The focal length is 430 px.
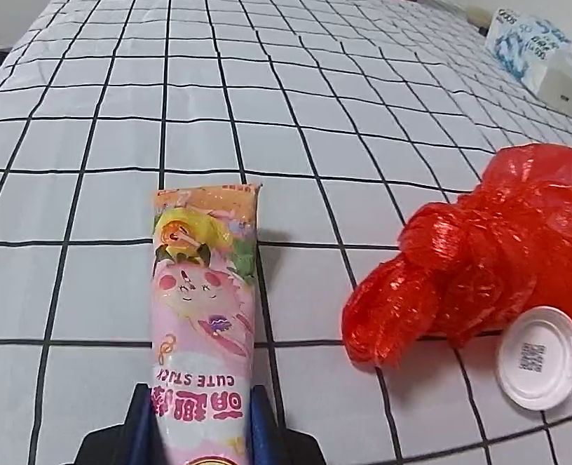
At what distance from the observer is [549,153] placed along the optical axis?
157mm

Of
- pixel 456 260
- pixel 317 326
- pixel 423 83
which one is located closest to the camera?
pixel 456 260

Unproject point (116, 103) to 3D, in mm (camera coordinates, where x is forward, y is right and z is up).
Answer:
(237, -98, 80)

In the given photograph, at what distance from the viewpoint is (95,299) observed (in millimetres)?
142

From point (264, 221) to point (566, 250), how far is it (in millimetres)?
128

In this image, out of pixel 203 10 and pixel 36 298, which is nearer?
pixel 36 298

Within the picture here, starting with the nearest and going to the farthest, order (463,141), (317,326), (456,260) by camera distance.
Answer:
(456,260), (317,326), (463,141)

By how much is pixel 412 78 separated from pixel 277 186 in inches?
8.81

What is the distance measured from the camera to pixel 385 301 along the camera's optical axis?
0.133 meters

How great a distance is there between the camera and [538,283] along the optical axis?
14.4 centimetres

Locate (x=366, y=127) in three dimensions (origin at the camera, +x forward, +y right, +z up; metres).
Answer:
(0.271, 0.054, 0.068)

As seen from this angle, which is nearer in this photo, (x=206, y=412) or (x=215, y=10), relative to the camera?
(x=206, y=412)

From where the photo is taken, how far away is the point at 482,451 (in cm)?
13.4

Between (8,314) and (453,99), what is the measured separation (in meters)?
0.363

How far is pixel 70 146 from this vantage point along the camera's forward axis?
20.1 centimetres

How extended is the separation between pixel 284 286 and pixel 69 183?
11.0 cm

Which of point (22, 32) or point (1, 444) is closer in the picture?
point (1, 444)

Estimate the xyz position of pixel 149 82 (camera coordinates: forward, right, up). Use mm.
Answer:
(263, -85, 102)

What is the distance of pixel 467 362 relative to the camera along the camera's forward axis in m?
0.161

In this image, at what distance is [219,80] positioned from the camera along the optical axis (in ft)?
0.914

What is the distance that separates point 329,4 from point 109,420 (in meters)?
0.538

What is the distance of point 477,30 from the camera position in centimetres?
66.0

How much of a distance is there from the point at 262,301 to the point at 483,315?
0.265ft
